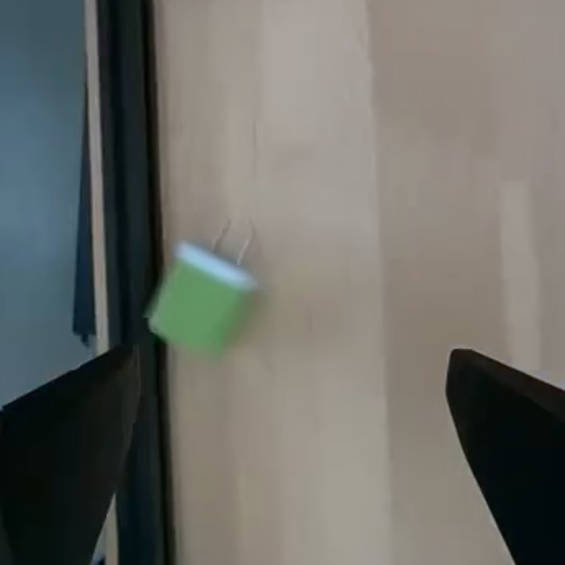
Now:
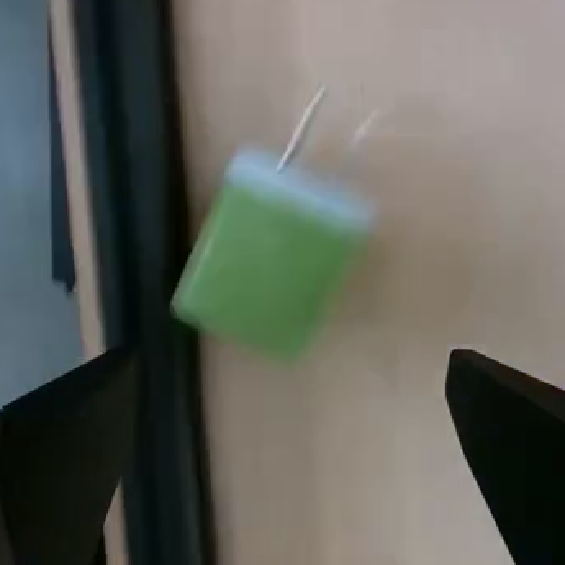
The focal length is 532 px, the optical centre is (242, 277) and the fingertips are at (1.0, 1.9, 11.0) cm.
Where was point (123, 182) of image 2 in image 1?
[121, 255]
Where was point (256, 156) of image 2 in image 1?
[194, 248]
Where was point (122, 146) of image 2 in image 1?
[125, 229]
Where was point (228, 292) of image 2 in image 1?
[180, 319]
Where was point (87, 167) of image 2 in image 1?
[101, 246]
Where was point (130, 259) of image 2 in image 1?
[122, 298]
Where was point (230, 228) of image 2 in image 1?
[180, 283]
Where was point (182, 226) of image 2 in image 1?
[155, 280]
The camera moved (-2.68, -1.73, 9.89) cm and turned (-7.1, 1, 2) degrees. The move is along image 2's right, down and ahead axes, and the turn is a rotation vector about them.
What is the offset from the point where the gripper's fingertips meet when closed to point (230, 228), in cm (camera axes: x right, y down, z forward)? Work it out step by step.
Same point in image 1: (180, 283)
Lens distortion: small
Without the rotation = (180, 283) rotated by (7.1, -1, -2) degrees = (169, 219)
Disparity in x = 169 − 230 = -61 px
Pixels from centre = 169 − 242 = -73 px
Depth = (focal length × move right − pixels from centre × move ahead) / disparity = (532 × (-2.68) − (-73) × 9.89) / (-61) = (-1425.76 − (-721.97)) / (-61) = -703.79 / (-61) = 11.5 cm
Right of the camera = (x − centre x) × depth / focal length = (230 − 242) × 11.5 / 532 = -0.3 cm
Down from the camera = (y − centre y) × depth / focal length = (228 − 277) × 11.5 / 532 = -1.1 cm
From the fingertips = (right, down, depth) − fingertips = (-0.3, -1.1, 11.5) − (1.0, 1.9, 11.0) = (-1.3, -3.0, 0.5) cm
Between the fingers? no
